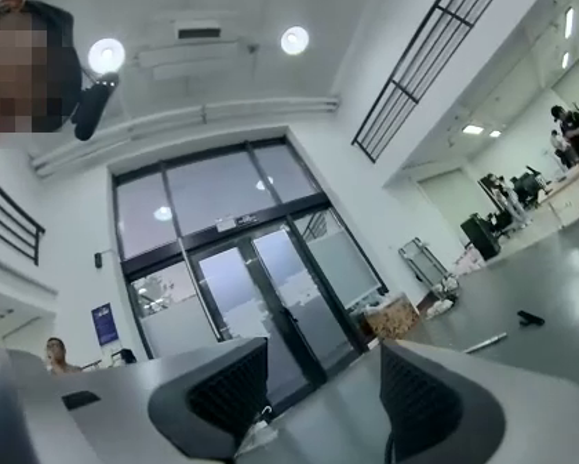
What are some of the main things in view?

Glass double doors, a grey table, round ceiling lights, black railings, a wheeled cart and a few people are in view.

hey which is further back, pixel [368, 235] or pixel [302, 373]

pixel [368, 235]

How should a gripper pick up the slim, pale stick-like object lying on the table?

Grip it gently across its middle.

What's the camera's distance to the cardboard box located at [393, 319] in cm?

256 cm

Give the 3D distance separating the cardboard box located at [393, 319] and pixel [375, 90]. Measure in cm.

440 cm

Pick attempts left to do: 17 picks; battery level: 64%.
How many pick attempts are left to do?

There are 17 picks left to do.

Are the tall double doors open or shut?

Shut.

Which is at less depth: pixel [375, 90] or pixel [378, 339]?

pixel [378, 339]

